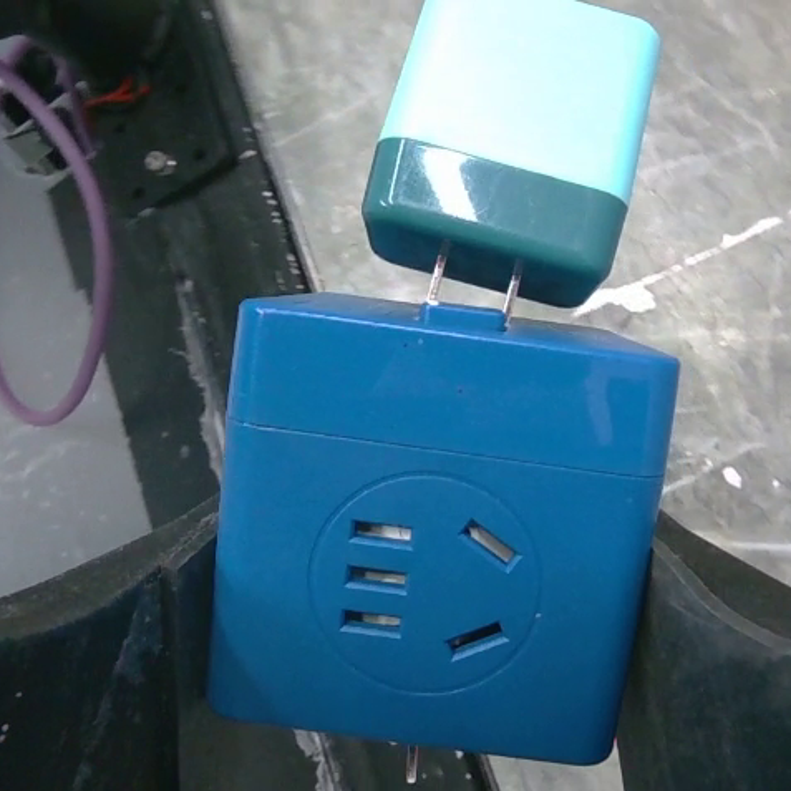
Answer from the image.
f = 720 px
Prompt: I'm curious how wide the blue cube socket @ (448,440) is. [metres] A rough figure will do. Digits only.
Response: 0.06

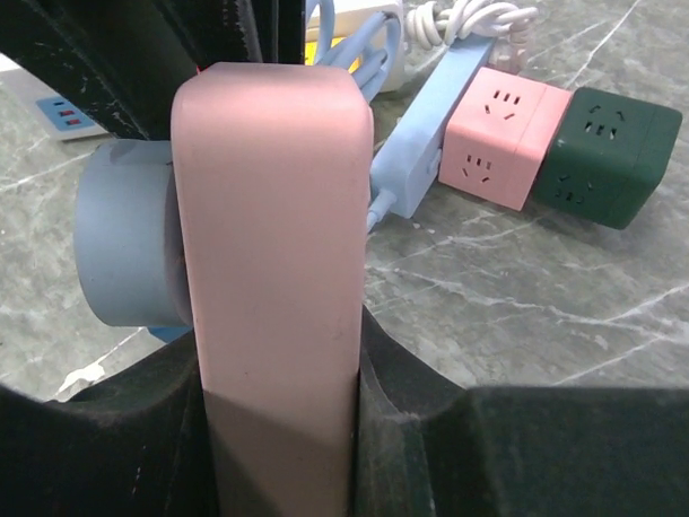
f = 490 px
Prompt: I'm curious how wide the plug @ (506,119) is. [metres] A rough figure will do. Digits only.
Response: 0.06

